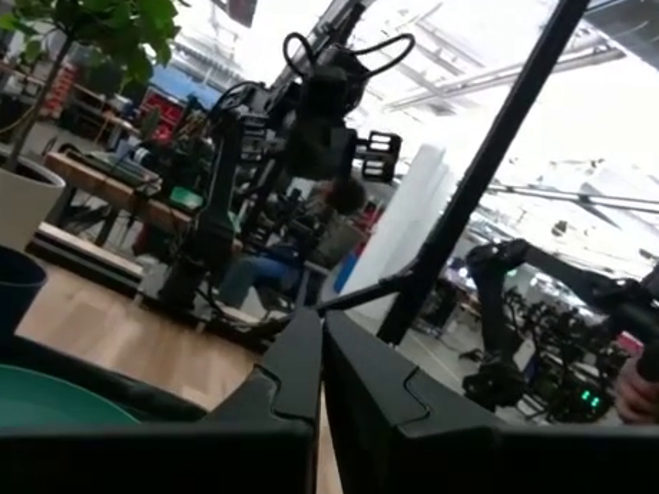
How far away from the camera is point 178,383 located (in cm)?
53.8

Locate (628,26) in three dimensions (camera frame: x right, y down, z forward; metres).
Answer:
(1.590, -1.180, 2.619)

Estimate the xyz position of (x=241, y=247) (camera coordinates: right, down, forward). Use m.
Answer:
(-0.151, 0.000, 0.782)

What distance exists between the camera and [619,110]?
3.853 metres

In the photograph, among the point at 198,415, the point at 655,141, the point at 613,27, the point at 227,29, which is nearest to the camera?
the point at 198,415

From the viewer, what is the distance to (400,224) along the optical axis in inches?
171.69

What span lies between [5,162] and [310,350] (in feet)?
2.040

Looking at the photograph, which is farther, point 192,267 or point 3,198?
point 192,267

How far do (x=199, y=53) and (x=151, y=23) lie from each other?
4829mm

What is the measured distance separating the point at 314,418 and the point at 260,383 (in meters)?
0.012

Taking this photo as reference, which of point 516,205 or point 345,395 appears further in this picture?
point 516,205

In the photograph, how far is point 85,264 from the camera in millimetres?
694

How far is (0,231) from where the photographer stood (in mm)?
511

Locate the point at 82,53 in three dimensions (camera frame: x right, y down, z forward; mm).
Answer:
(-312, -244, 560)

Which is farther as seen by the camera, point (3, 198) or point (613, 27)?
point (613, 27)

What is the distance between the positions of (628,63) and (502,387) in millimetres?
3287

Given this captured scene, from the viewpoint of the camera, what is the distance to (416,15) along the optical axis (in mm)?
4268

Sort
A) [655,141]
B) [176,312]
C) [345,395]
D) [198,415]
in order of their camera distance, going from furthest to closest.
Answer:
[655,141], [176,312], [198,415], [345,395]

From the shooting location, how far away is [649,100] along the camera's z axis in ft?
11.663

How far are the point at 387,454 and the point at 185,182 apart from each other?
190.7cm

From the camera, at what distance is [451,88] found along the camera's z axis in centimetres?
498.6

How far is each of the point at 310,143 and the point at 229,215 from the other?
10.79 inches

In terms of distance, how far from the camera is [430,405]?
6.4 cm
